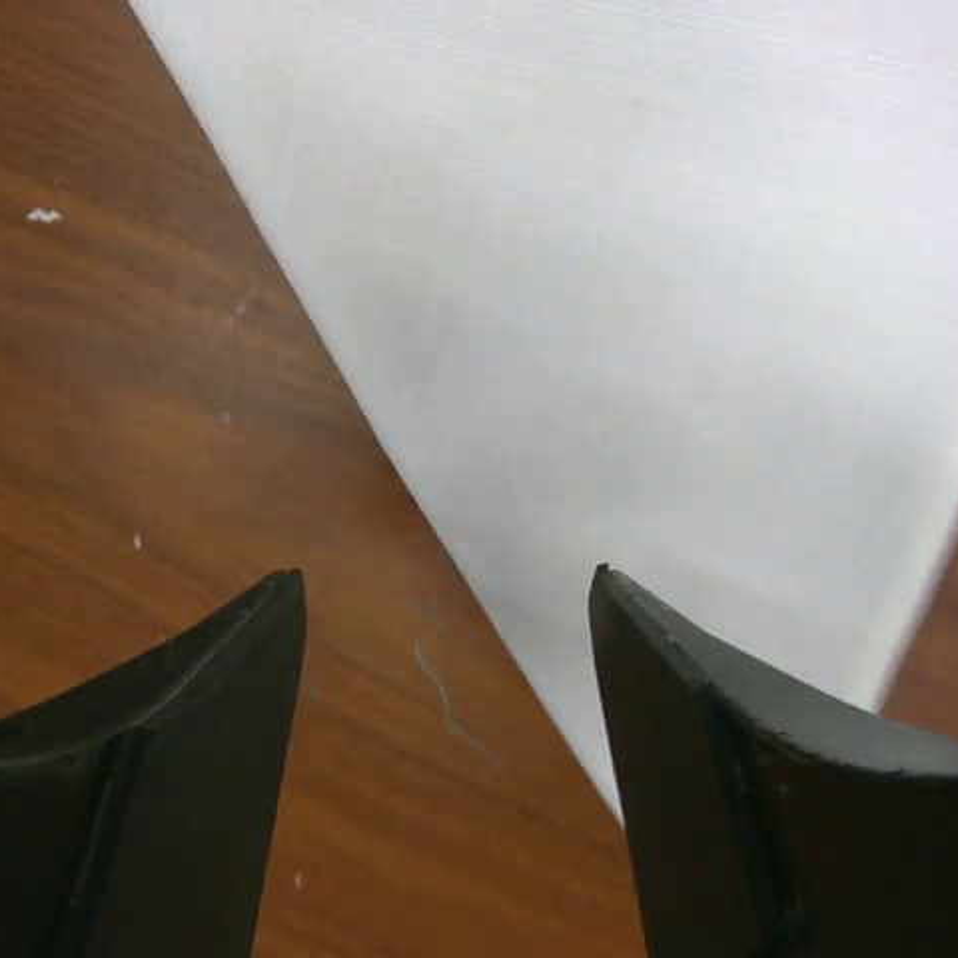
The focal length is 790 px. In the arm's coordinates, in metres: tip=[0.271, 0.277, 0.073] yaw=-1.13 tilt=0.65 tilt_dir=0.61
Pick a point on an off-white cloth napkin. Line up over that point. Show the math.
Off-white cloth napkin: at (683, 290)
Spot straight below the gripper: (475, 509)
Error right in the image ≈ 0.048 m
Error up in the image ≈ 0.055 m
Image right, in the arm's axes = (cos(yaw), sin(yaw)) = (cos(-1.13), sin(-1.13)) = (0.427, -0.904)
Image up, in the arm's axes = (-sin(yaw), cos(yaw)) = (0.904, 0.427)
Move = error right · image right + error up · image up = 0.048 · (0.427, -0.904) + 0.055 · (0.904, 0.427) = (0.070, -0.020) m
Goal = tip + move = (0.271, 0.277) + (0.070, -0.020) = (0.341, 0.257) m
Length of the move = √(0.070² + (-0.020)²) = 0.073 m
Already lined up (within 0.02 m)? 0.073 ≥ 0.02, so no
